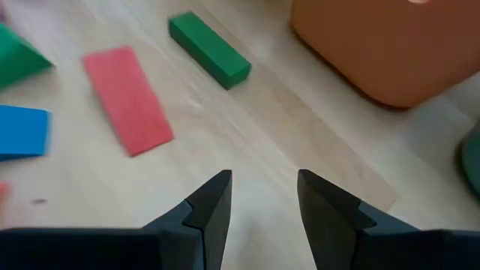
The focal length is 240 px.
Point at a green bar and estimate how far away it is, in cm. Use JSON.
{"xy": [227, 66], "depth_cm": 17.9}
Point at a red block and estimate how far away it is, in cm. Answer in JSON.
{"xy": [132, 108], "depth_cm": 14.2}
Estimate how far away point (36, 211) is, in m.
0.118
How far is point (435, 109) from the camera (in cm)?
22.7
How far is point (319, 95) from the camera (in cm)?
20.4
